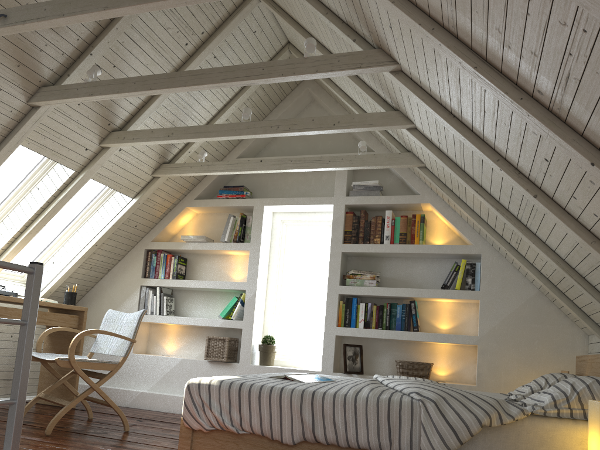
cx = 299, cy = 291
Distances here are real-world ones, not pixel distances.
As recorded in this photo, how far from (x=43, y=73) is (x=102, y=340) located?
173 cm

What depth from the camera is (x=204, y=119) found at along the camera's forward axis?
3953 millimetres

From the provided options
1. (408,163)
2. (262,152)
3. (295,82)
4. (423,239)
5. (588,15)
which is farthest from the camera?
(262,152)

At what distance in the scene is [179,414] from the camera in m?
4.20

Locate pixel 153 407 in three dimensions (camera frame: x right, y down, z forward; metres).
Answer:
(-1.22, 0.97, 4.31)

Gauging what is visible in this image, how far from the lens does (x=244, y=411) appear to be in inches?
83.5

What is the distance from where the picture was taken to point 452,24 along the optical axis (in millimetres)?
1575

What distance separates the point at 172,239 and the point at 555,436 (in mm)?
3776

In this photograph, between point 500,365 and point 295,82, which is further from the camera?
point 295,82

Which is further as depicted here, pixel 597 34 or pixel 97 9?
pixel 97 9

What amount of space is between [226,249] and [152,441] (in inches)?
72.5

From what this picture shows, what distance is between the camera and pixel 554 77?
4.41 ft

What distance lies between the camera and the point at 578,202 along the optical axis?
184 centimetres

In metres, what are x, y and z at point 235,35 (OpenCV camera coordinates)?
(-0.44, -1.75, 3.51)

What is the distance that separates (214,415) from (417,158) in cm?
219

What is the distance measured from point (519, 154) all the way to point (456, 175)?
2.74 ft

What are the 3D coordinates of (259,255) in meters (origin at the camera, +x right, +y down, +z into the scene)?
(-0.34, -0.30, 4.26)

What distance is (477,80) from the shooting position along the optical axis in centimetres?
163

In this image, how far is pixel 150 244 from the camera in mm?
4626

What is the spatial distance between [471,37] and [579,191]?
651 millimetres

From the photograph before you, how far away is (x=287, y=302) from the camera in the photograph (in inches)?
178

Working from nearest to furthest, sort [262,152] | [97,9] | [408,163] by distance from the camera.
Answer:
[97,9] → [408,163] → [262,152]

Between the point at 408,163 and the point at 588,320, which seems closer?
the point at 588,320
